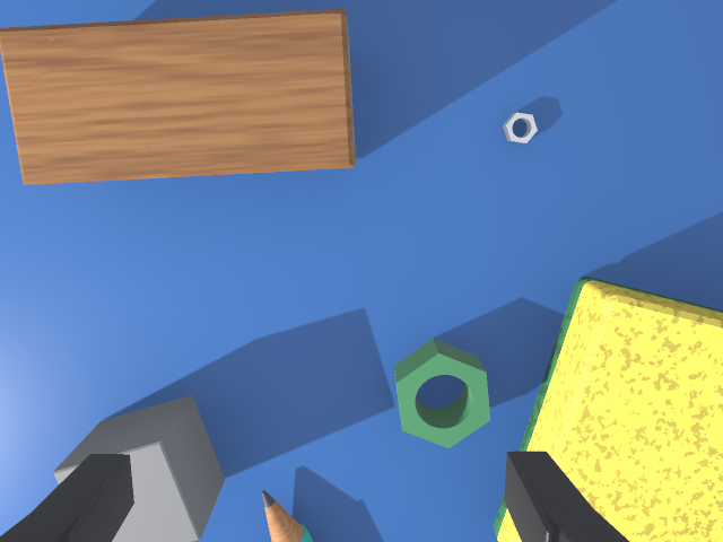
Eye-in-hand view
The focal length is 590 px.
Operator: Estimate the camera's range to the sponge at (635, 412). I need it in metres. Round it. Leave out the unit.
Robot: 0.20
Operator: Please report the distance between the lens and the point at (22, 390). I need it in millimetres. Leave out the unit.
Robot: 227
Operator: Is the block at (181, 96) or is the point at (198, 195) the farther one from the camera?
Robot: point at (198, 195)
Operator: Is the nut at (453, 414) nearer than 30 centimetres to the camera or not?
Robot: yes
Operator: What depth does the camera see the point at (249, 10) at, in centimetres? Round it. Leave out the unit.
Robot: 20
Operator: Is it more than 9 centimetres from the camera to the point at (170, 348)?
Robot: yes
